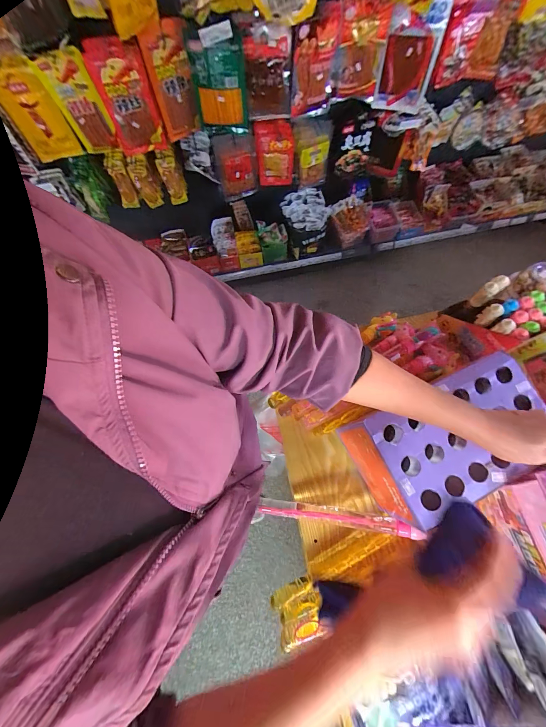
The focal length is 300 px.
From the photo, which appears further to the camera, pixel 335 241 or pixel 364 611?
pixel 335 241

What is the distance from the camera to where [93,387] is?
0.549ft

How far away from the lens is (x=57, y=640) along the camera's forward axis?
0.143m

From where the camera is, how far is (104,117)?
1046mm

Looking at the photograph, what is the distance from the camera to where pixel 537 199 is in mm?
1571

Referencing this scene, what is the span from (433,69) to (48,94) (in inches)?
51.71

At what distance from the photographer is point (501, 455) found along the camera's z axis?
36.2 centimetres

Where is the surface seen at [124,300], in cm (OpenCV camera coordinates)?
(-9.6, -4.0, 19.3)

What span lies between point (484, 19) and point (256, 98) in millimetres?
758

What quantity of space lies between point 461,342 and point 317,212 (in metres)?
1.113

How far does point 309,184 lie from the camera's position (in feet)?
4.678

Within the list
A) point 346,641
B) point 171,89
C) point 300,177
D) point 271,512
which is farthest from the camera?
point 300,177

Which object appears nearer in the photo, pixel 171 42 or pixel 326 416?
pixel 326 416

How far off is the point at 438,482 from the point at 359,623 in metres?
0.225

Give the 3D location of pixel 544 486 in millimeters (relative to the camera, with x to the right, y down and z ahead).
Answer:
(355, 161, 392)

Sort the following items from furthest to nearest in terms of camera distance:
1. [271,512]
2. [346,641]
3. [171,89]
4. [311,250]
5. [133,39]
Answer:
[311,250] → [171,89] → [133,39] → [271,512] → [346,641]

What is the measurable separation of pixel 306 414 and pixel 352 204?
1.421m

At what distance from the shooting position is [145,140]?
112.6 cm

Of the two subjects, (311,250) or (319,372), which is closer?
(319,372)

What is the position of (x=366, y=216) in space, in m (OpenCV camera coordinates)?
(0.475, -0.749, 1.529)

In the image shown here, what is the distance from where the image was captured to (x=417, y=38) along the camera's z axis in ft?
3.306

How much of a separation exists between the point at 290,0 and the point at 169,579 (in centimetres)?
138.8

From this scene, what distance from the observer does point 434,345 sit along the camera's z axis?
1.974ft
